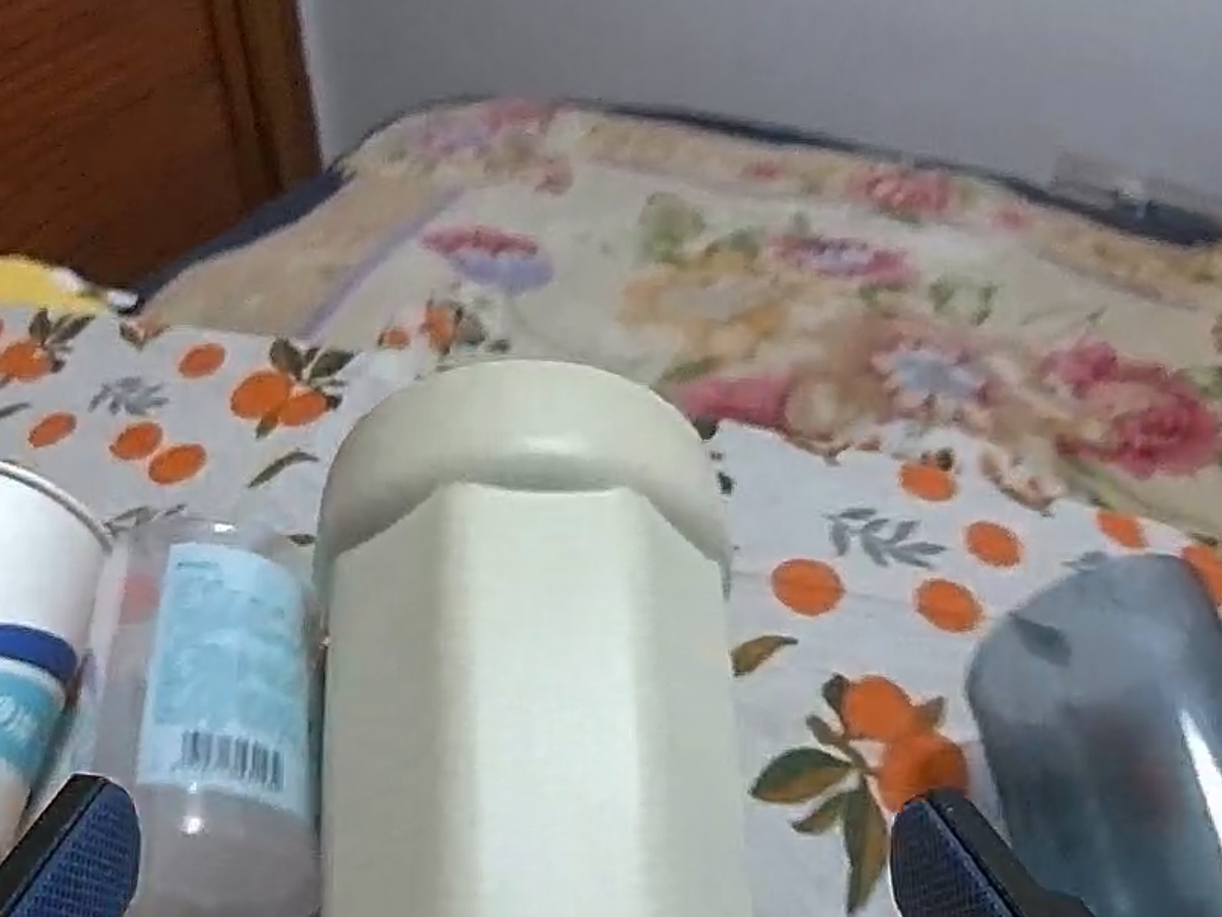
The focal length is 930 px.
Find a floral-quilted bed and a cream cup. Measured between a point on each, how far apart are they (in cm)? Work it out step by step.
Floral-quilted bed: pixel (845, 262), depth: about 94.2 cm
Cream cup: pixel (535, 790), depth: about 13.1 cm
Gap across the image: about 47.9 cm
Depth gap = 94.2 - 13.1 = 81.1 cm
Straight-line distance = sqrt(gap across the image^2 + depth gap^2) = sqrt(47.9^2 + 81.1^2) = 94.2 cm
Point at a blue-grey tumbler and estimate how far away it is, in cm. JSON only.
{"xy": [1154, 760], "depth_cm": 14.0}
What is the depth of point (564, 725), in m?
0.14
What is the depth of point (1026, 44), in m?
1.54
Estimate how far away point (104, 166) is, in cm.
96.4
